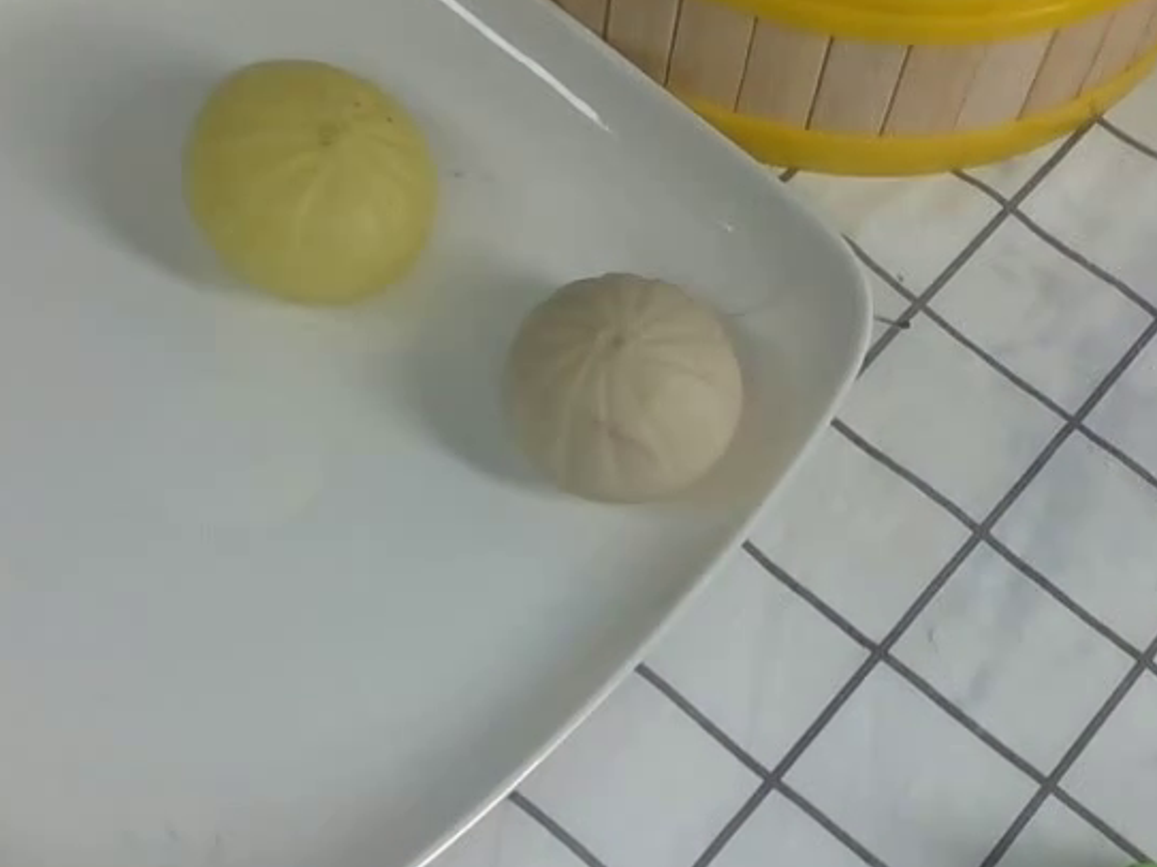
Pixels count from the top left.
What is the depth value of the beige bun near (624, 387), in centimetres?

The camera sees the beige bun near (624, 387) at a depth of 40.6 cm.

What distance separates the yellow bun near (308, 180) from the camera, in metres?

The depth of the yellow bun near (308, 180) is 0.415 m.

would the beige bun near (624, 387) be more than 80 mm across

no

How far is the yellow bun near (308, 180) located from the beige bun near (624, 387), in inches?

The Euclidean distance from the yellow bun near (308, 180) to the beige bun near (624, 387) measures 3.2 in.

